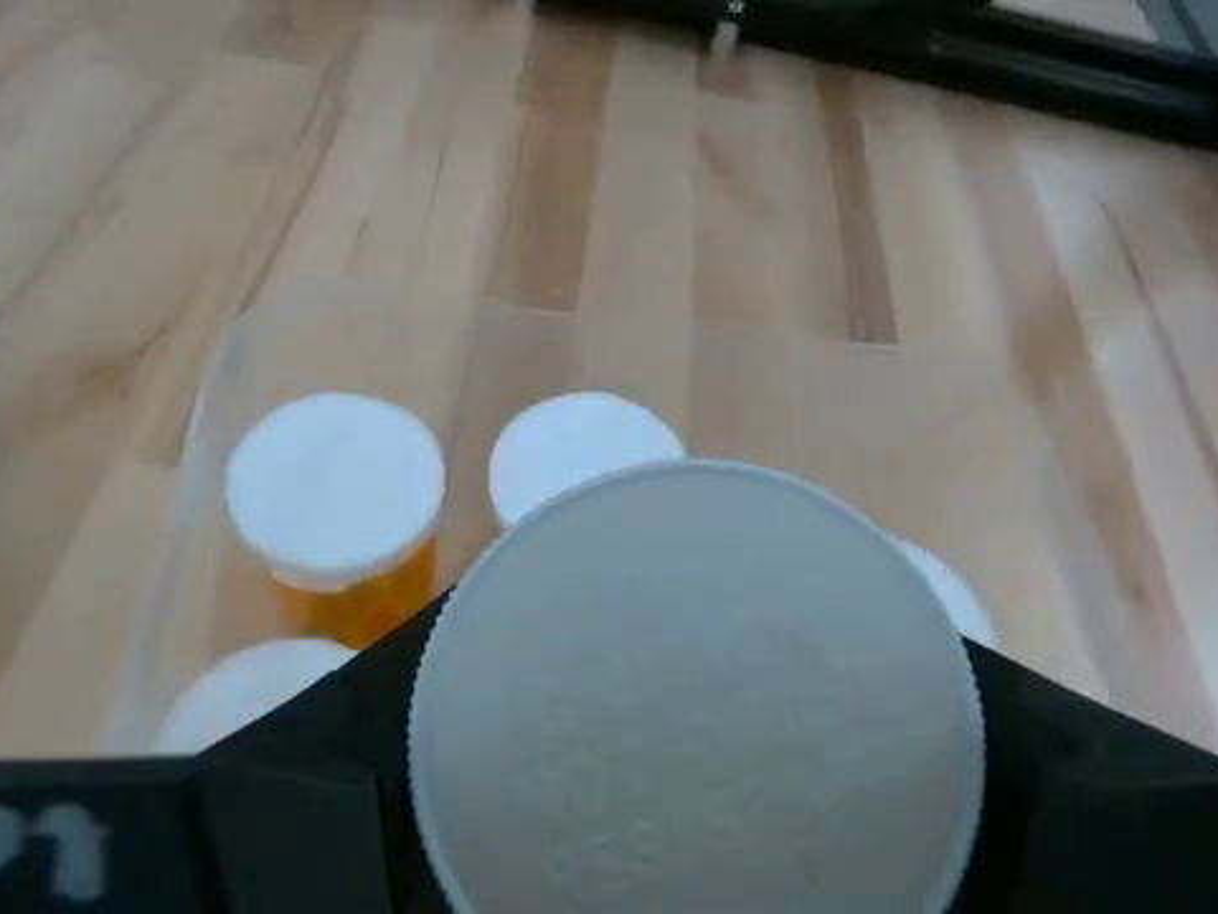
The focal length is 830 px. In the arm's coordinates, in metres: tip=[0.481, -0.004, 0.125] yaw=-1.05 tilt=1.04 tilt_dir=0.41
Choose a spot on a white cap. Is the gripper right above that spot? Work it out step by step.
White cap: pixel (696, 686)
Spot straight below the gripper: (539, 849)
Offset right in the picture ≈ -0.008 m (as if seen from straight overhead; perspective puts the point's pixel right of the landing spot)
Offset up in the picture ≈ -0.026 m (as if seen from straight overhead; perspective puts the point's pixel above the landing spot)
Picture right, in the arm's axes = (cos(yaw), sin(yaw)) = (cos(-1.05), sin(-1.05)) = (0.498, -0.867)
Picture up, in the arm's axes = (-sin(yaw), cos(yaw)) = (0.867, 0.498)
Move = offset right × picture right + offset up × picture up = -0.008 × (0.498, -0.867) + (-0.026) × (0.867, 0.498) = (-0.027, -0.006) m
Goal = tip + move = (0.481, -0.004) + (-0.027, -0.006) = (0.454, -0.010) m
Length of the move = √((-0.027)² + (-0.006)²) = 0.028 m
Lined up (within 0.02 m)? 0.028 ≥ 0.02, so no
